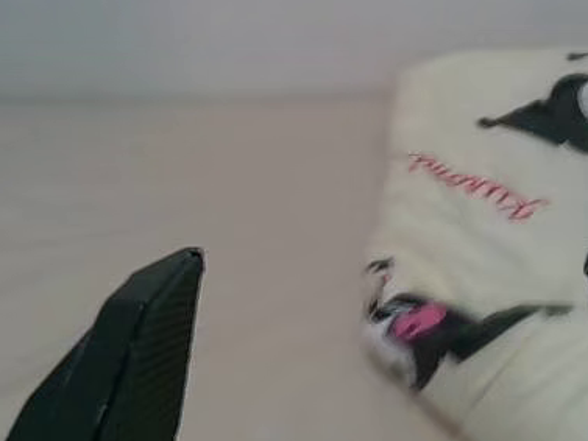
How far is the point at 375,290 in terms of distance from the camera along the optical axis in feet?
1.750

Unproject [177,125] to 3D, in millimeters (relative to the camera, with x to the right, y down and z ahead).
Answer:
(-164, -135, 903)

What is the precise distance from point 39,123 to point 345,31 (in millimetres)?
476

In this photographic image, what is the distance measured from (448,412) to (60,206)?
55.7 cm

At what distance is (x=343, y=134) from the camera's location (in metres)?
0.826

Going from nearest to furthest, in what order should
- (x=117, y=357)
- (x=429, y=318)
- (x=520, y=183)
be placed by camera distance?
(x=117, y=357) → (x=429, y=318) → (x=520, y=183)

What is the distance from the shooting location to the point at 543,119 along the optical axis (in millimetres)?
669

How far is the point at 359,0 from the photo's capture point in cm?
82.9

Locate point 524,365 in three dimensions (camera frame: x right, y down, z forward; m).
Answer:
(0.144, 0.090, 0.389)

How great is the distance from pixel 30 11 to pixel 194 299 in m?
0.967

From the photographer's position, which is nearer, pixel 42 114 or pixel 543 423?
pixel 543 423

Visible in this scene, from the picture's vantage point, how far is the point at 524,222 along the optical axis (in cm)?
56.6

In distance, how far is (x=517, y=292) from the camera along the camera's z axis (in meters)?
0.500

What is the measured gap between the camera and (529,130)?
66.1 cm

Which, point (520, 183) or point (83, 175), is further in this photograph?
point (83, 175)

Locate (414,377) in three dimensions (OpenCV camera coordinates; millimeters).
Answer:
(90, 116, 469)

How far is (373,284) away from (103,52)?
62.3 centimetres

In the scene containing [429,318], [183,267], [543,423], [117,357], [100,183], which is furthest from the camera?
[100,183]

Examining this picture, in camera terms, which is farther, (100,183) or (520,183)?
(100,183)

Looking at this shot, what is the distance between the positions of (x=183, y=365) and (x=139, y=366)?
0.066 ft

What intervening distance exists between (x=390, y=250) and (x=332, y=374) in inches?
4.67

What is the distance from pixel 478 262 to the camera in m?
0.530

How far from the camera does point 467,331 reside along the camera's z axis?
42.6cm
